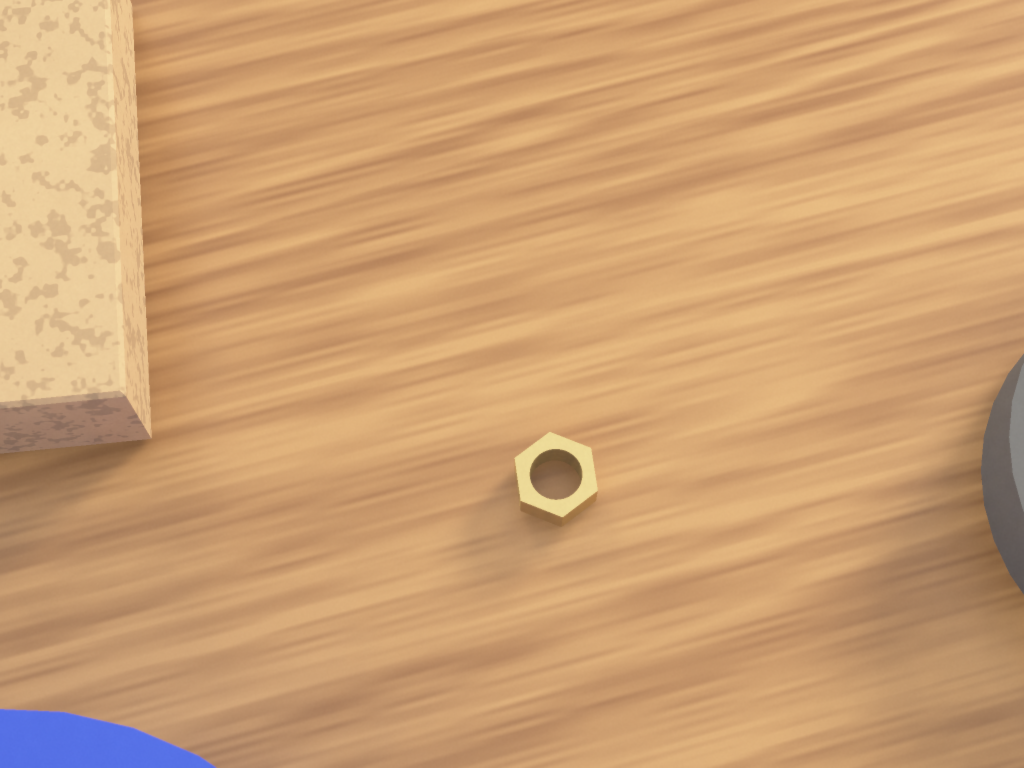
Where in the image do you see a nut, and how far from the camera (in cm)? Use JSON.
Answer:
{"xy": [565, 454], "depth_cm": 31.6}

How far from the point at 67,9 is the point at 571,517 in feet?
0.396

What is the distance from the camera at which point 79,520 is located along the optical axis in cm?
31.7

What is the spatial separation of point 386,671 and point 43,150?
103mm

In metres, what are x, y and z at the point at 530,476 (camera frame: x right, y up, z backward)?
(0.003, -0.016, -0.319)

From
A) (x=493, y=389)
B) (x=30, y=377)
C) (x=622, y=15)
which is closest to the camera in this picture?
(x=30, y=377)

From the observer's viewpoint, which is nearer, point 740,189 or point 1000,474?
point 1000,474

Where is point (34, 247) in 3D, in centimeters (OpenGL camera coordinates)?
(-7.7, 2.2, -30.6)

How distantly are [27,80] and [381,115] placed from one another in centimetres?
6.3

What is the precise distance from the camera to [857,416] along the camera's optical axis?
0.323 m

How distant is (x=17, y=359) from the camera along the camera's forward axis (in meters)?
0.300

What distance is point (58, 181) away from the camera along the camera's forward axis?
31.0cm

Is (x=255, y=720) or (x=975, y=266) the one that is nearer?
(x=255, y=720)

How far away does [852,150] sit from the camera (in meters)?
0.339

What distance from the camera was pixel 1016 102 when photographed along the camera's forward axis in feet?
1.124

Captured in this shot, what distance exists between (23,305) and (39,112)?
0.113ft

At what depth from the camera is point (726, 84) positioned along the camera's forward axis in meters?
0.343

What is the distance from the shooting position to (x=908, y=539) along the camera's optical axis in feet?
1.038
